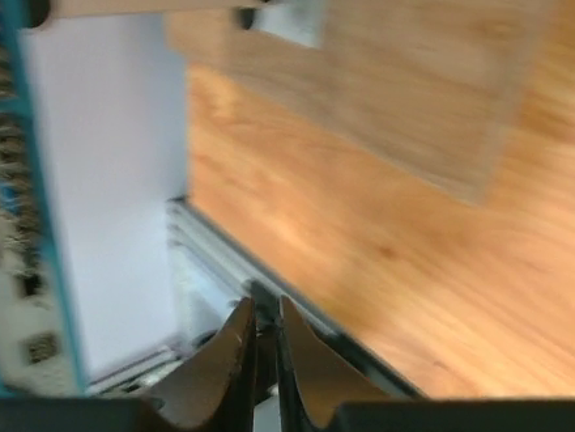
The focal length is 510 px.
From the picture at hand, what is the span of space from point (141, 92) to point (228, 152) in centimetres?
16.3

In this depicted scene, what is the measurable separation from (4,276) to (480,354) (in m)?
0.347

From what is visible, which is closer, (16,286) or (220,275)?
(16,286)

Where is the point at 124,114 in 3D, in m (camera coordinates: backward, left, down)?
(-0.677, 0.218, -0.135)

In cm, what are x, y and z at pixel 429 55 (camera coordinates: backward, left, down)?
(-35.0, -9.6, -10.8)

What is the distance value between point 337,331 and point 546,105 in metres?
0.316

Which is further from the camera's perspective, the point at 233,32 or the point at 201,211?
the point at 201,211

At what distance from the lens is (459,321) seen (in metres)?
0.410

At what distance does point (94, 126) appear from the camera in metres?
0.657

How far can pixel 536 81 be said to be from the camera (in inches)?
12.29

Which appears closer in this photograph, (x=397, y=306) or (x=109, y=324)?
(x=397, y=306)

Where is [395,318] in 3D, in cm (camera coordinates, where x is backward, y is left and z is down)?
(-46.7, -9.9, 9.5)

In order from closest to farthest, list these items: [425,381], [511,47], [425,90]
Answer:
[511,47] < [425,90] < [425,381]

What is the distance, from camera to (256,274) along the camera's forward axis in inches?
25.03

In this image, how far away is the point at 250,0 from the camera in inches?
14.66

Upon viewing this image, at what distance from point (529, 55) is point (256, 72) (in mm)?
266

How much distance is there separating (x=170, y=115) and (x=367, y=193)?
0.379m

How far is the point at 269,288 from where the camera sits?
622mm

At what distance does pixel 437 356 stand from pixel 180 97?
19.22 inches

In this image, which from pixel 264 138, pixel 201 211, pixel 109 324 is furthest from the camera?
pixel 109 324

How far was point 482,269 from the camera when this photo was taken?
0.378 m

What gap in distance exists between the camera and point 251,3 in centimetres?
37.4

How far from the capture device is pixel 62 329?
0.225 meters
